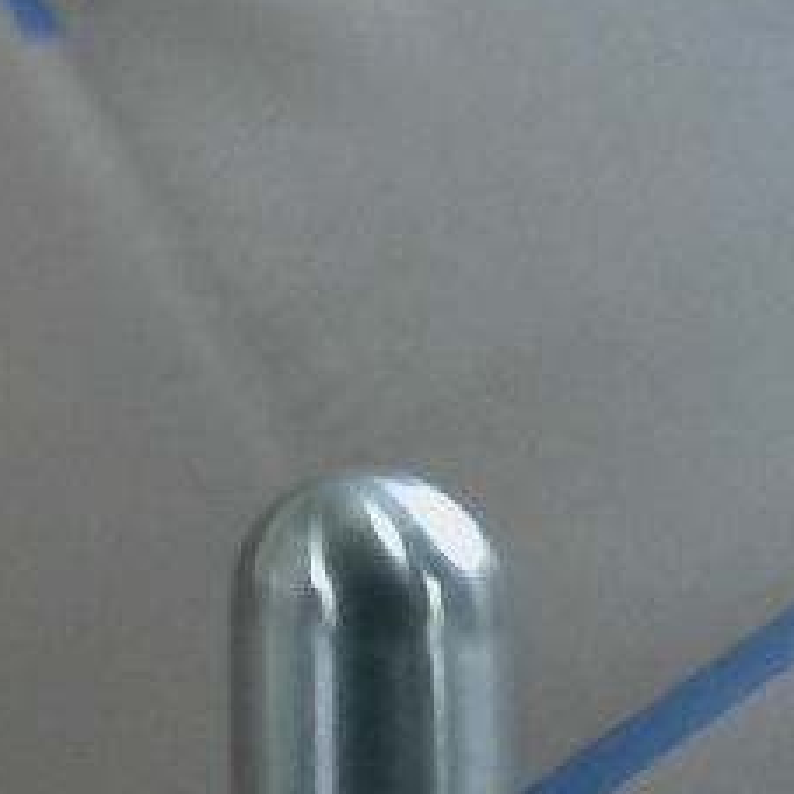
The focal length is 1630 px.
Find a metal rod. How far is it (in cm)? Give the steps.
Location: (369, 617)
Endpoints: (234, 779), (504, 772)
Apparent size = √((504 − 234)² + (779 − 772)²) = 270 px
Actual size ≈ 2.2 cm
Distance from the camera = focal length × actual size / apparent size = 1630 × 2.2 / 270 = 13.3 cm
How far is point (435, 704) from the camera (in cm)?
12.9
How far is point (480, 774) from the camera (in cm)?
13.1
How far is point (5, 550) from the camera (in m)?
0.335
